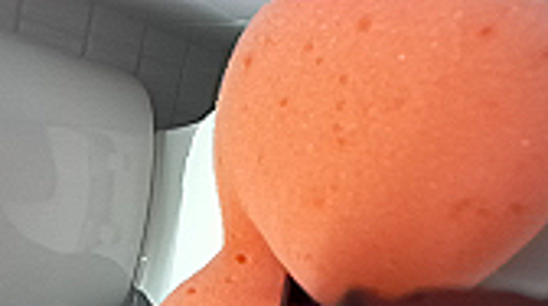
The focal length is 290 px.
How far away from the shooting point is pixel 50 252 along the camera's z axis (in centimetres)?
29.7

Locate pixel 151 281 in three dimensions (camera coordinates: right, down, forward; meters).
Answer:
(-0.141, 0.156, 0.349)

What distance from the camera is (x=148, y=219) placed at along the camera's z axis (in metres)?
0.358

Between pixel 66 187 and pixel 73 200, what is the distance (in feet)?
0.051

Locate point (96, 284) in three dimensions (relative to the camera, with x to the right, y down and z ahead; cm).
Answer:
(-20.2, 15.4, 33.7)

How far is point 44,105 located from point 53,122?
0.018 m

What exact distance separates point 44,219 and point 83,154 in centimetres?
7.5

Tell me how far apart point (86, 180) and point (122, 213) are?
0.178 feet

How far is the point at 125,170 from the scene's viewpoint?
0.333 meters

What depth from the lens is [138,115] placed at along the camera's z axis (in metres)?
0.349

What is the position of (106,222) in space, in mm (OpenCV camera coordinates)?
(-183, 77, 325)

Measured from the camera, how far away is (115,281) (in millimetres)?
351

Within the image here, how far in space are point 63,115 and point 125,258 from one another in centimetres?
18.1

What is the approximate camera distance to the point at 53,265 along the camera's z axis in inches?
11.91

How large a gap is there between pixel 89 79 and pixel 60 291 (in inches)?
9.47

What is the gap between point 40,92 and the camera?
29.0 centimetres

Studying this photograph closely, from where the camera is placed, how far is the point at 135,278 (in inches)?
14.43

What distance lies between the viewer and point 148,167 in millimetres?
348
